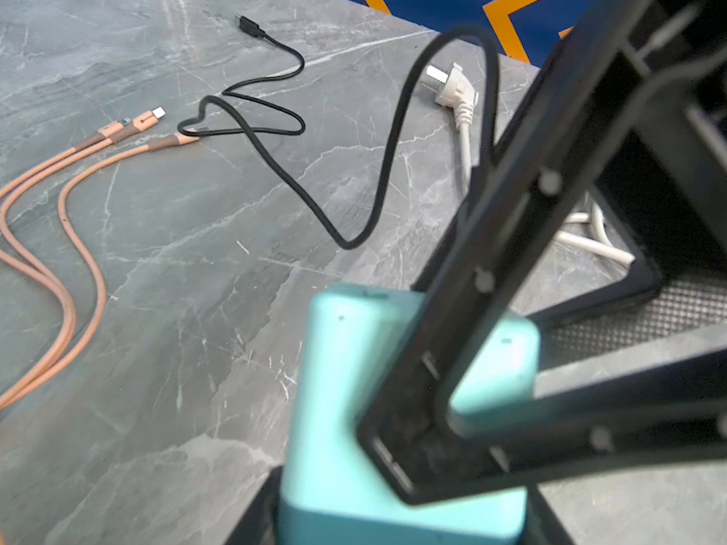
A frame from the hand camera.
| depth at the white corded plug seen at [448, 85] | 33.5 cm |
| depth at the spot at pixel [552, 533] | 7.6 cm |
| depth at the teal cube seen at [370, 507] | 7.6 cm |
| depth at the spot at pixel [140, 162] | 30.6 cm |
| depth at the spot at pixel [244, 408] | 23.6 cm |
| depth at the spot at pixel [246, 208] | 29.5 cm |
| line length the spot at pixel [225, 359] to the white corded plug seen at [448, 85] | 24.1 cm |
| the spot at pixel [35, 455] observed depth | 22.1 cm |
